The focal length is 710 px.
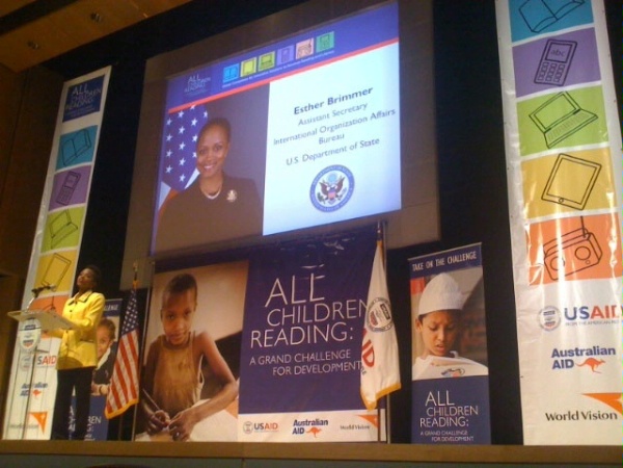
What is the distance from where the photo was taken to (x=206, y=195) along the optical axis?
4.71 metres

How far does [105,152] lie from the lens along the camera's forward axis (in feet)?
18.6

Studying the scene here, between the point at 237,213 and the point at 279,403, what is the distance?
1245 mm

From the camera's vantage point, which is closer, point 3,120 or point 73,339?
point 73,339

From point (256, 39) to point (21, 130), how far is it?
223 centimetres

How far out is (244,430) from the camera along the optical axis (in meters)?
4.07

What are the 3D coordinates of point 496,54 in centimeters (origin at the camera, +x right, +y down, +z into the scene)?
(108, -105, 412)

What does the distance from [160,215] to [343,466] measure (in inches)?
113

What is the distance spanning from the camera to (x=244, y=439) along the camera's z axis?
4.05 metres

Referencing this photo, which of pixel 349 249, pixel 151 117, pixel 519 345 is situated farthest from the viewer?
pixel 151 117

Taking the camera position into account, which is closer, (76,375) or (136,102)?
(76,375)

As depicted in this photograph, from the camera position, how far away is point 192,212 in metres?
4.74

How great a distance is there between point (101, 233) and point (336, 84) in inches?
87.8

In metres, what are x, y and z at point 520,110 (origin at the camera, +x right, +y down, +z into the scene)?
(1.13, -0.67, 3.83)

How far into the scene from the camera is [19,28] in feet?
17.8

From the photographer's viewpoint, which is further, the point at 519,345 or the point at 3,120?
the point at 3,120

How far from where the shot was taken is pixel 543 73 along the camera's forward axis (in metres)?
3.81

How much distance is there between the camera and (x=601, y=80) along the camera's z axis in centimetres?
360

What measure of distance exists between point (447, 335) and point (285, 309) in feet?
3.41

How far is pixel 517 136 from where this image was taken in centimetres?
379

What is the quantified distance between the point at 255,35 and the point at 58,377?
8.62ft

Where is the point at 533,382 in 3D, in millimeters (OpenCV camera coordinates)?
(1035, 691, 3299)

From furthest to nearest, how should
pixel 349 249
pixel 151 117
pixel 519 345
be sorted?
pixel 151 117 > pixel 349 249 > pixel 519 345
